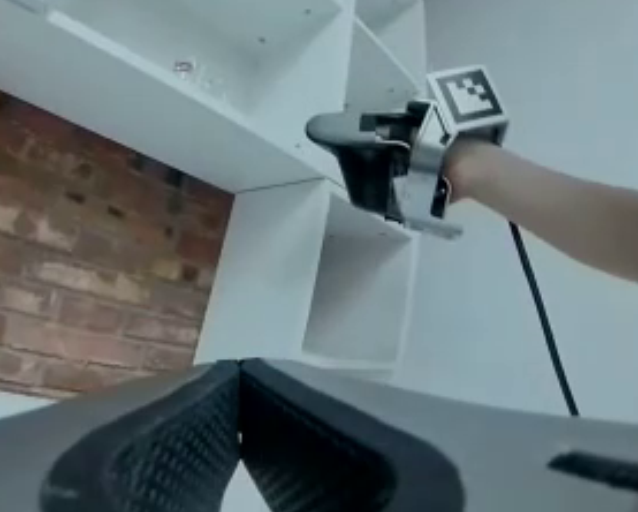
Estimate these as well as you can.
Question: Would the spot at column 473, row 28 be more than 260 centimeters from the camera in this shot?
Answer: No

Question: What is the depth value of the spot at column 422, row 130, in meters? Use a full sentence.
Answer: The spot at column 422, row 130 sits 0.302 meters from the camera.

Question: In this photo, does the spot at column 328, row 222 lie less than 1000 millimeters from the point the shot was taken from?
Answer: Yes

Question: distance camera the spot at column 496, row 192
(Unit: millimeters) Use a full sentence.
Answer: The z-distance from the camera to the spot at column 496, row 192 is 311 millimeters.

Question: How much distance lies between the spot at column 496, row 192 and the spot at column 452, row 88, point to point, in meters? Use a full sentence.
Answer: Measured point to point, the spot at column 496, row 192 and the spot at column 452, row 88 are 0.103 meters apart.

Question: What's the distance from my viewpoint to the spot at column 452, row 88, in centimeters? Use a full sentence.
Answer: The distance from the camera to the spot at column 452, row 88 is 30.5 centimeters.

